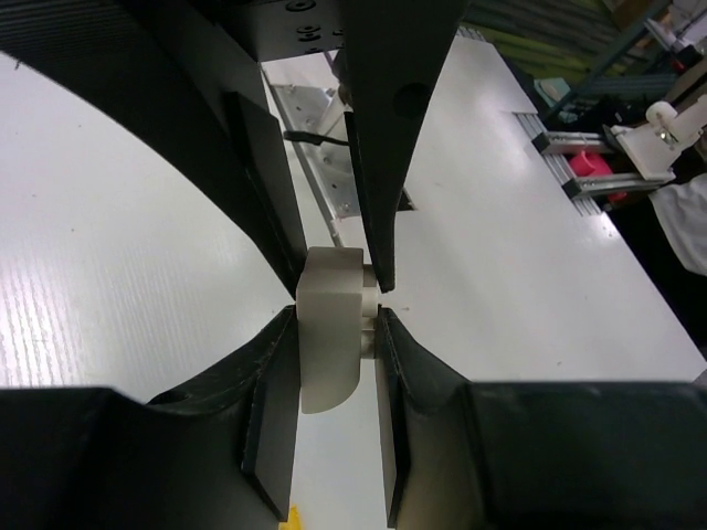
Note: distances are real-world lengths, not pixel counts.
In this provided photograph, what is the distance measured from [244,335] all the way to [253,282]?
0.054 m

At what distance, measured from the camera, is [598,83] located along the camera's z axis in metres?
2.474

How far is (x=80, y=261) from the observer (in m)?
0.341

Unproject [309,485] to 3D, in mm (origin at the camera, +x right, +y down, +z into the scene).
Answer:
(-38, 175, 342)

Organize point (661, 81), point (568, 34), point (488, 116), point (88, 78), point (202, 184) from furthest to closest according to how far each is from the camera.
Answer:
point (568, 34) → point (661, 81) → point (488, 116) → point (202, 184) → point (88, 78)

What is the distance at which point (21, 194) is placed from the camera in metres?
0.344

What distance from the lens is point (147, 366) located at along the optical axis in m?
0.328

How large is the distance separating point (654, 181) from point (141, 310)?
1027 mm

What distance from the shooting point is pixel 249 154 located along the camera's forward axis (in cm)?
9.8

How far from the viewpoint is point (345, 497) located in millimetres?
351

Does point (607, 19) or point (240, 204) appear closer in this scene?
point (240, 204)

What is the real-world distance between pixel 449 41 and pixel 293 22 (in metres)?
0.051

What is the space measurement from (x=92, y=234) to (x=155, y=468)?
36.7cm

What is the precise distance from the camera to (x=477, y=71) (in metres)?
0.857

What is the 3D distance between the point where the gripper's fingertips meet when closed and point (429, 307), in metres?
0.351

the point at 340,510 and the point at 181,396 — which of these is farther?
the point at 340,510

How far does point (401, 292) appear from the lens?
1.570ft

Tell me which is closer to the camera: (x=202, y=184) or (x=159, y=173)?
(x=202, y=184)

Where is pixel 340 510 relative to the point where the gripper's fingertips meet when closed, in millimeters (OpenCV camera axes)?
(-7, 178, 195)

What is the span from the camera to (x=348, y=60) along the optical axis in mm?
76

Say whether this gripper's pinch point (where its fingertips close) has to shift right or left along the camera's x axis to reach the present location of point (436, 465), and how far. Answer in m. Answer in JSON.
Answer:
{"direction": "right", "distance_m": 0.016}

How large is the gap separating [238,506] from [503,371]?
466 millimetres

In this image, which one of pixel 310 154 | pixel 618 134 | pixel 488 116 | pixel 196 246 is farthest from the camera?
pixel 618 134

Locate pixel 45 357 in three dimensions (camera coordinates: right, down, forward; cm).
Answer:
(-21.9, 6.4, 30.0)

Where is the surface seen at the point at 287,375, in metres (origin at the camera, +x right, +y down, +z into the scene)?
(-0.020, 0.031, 0.122)

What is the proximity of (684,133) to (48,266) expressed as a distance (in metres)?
1.103

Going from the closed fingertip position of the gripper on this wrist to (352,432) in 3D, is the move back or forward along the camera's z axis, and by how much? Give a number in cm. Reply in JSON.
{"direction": "forward", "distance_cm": 23.2}
